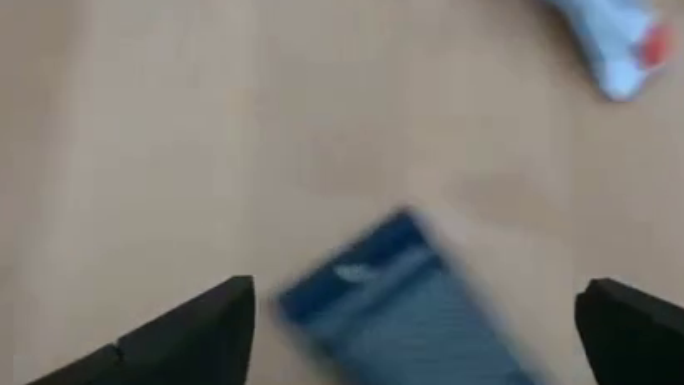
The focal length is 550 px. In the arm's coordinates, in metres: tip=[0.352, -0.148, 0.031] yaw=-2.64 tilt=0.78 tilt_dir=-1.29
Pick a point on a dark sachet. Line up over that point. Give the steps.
Dark sachet: at (410, 342)
Where the gripper would land: (378, 326)
Error right in the image ≈ 0.008 m
Error up in the image ≈ -0.004 m
Image right, in the arm's axes = (cos(yaw), sin(yaw)) = (cos(-2.64), sin(-2.64)) = (-0.877, -0.481)
Image up, in the arm's axes = (-sin(yaw), cos(yaw)) = (0.481, -0.877)
Move = error right * image right + error up * image up = 0.008 * (-0.877, -0.481) + (-0.004) * (0.481, -0.877) = (-0.009, 0.000) m
Target = tip + move = (0.352, -0.148) + (-0.009, 0.000) = (0.343, -0.148) m
Length of the move = sqrt((-0.009)^2 + 0.000^2) = 0.009 m
Lined up to begin with (within 0.02 m)? 0.009 < 0.02, so yes
